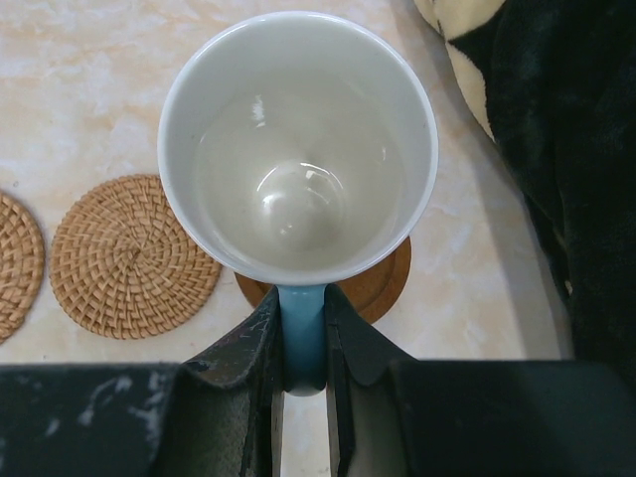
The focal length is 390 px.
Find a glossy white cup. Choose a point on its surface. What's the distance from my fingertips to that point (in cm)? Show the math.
Where the fingertips would meet: at (308, 294), depth: about 14.9 cm
Glossy white cup: at (283, 40), depth: about 12.0 cm
Forward = object depth - fingertip depth = 12.0 - 14.9 = -2.9 cm
Right of the fingertips: about -0.7 cm
Down from the fingertips: about -8.2 cm
Straight-line distance = sqrt(forward^2 + right^2 + down^2) = sqrt((-2.9)^2 + (-0.7)^2 + (-8.2)^2) = 8.7 cm
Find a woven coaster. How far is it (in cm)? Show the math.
Location: (131, 277)
Opposite edges: (80, 200), (171, 329)
Span in pixels = sqrt((171 - 80)^2 + (329 - 200)^2) = 158 px
True span: about 9.5 cm
Distance = focal length * true span / span in pixels = 390 * 9.5 / 158 = 23.4 cm
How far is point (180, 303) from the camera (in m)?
0.221
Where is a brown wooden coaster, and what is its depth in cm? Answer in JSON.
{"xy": [374, 290], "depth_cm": 23.1}
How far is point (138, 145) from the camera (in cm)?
24.9
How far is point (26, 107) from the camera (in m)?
0.246
